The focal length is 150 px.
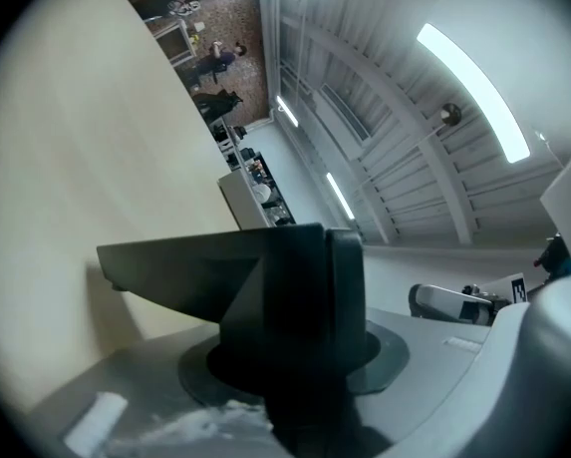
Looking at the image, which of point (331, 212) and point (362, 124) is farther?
point (331, 212)

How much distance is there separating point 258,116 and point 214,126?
7.022ft

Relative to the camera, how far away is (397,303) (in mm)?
1648

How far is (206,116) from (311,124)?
9.551 ft

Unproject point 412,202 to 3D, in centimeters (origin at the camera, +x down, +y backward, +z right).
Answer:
(-44.6, -201.8, 209.3)

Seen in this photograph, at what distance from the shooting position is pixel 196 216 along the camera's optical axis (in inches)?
7.33

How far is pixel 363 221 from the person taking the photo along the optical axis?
12.351ft

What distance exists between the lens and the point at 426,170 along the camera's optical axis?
152.2 centimetres

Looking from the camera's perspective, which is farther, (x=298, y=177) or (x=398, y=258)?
(x=298, y=177)

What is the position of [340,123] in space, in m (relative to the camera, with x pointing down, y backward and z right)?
(-1.925, -2.297, 0.980)

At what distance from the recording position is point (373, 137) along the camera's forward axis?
209.0 cm

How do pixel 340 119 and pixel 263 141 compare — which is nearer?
pixel 340 119

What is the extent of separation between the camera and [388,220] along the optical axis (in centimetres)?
273.4

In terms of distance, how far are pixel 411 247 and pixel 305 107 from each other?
3.884 metres

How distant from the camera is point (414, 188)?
1.866m

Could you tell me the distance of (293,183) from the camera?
455.2 centimetres

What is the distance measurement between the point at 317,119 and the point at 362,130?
1358 mm
